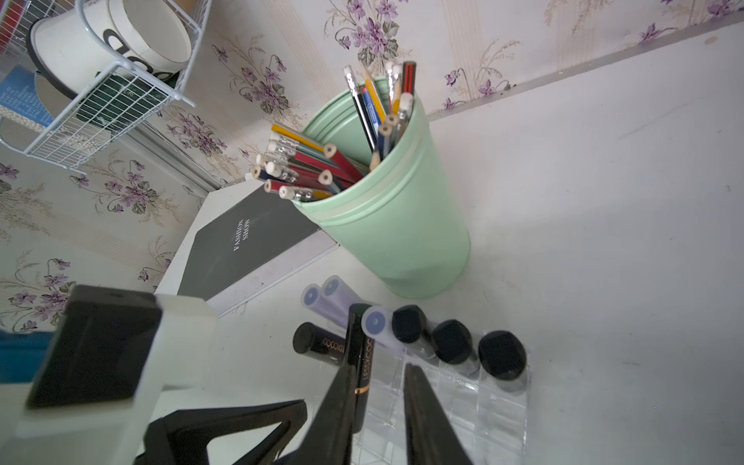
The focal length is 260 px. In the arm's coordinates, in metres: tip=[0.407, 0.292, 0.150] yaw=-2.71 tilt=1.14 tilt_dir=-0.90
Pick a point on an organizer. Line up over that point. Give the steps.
Organizer: at (486, 414)
Where the gripper would land: (461, 406)
Error right in the picture ≈ 0.018 m
Error up in the picture ≈ -0.005 m
Picture right, in the arm's axes = (cos(yaw), sin(yaw)) = (cos(-2.71), sin(-2.71)) = (-0.908, -0.418)
Picture up, in the arm's axes = (-sin(yaw), cos(yaw)) = (0.418, -0.908)
Move = error right × picture right + error up × picture up = 0.018 × (-0.908, -0.418) + (-0.005) × (0.418, -0.908) = (-0.018, -0.003) m
Target = tip + move = (0.407, 0.292) + (-0.018, -0.003) = (0.389, 0.289) m
Length of the move = √((-0.018)² + (-0.003)²) = 0.018 m
Lined up to begin with (within 0.02 m)? 0.018 < 0.02, so yes
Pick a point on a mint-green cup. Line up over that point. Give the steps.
Mint-green cup: at (393, 218)
Where the gripper would land: (461, 406)
Error right in the picture ≈ -0.001 m
Error up in the picture ≈ 0.086 m
Picture right, in the arm's axes = (cos(yaw), sin(yaw)) = (cos(-2.71), sin(-2.71)) = (-0.908, -0.418)
Picture up, in the arm's axes = (-sin(yaw), cos(yaw)) = (0.418, -0.908)
Move = error right × picture right + error up × picture up = -0.001 × (-0.908, -0.418) + 0.086 × (0.418, -0.908) = (0.037, -0.078) m
Target = tip + move = (0.407, 0.292) + (0.037, -0.078) = (0.444, 0.214) m
Length of the move = √(0.037² + (-0.078)²) = 0.086 m
Lined up to begin with (within 0.02 m)? 0.086 ≥ 0.02, so no
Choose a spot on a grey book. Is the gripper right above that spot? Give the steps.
Grey book: at (259, 243)
Where the gripper would land: (461, 406)
Error right in the picture ≈ -0.231 m
Error up in the picture ≈ 0.178 m
Picture right, in the arm's axes = (cos(yaw), sin(yaw)) = (cos(-2.71), sin(-2.71)) = (-0.908, -0.418)
Picture up, in the arm's axes = (-sin(yaw), cos(yaw)) = (0.418, -0.908)
Move = error right × picture right + error up × picture up = -0.231 × (-0.908, -0.418) + 0.178 × (0.418, -0.908) = (0.284, -0.065) m
Target = tip + move = (0.407, 0.292) + (0.284, -0.065) = (0.691, 0.227) m
Length of the move = √(0.284² + (-0.065)²) = 0.291 m
Lined up (within 0.02 m)? 0.291 ≥ 0.02, so no
